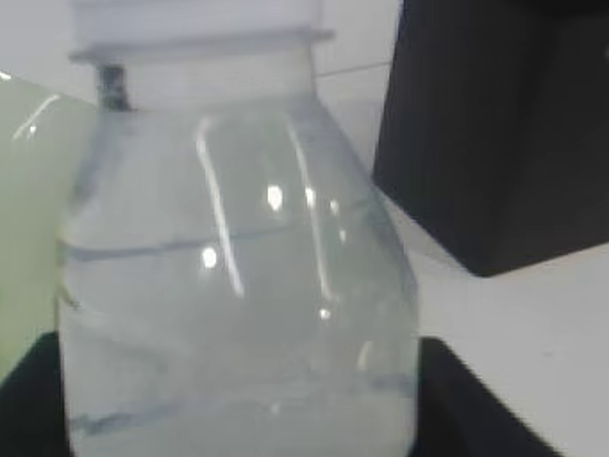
How much further away from here is pixel [590, 197] than pixel [20, 434] (centimetres)?

24.2 centimetres

How much further away from here is pixel [447, 108] than pixel [481, 436] (centimetres)?

22.5 centimetres

Report the depth value at pixel [43, 254]. Give it in centimetres.

29.0 centimetres

In the actual world, pixel [20, 434] is how far from pixel [590, 197] (centimetres)?

27.9 centimetres

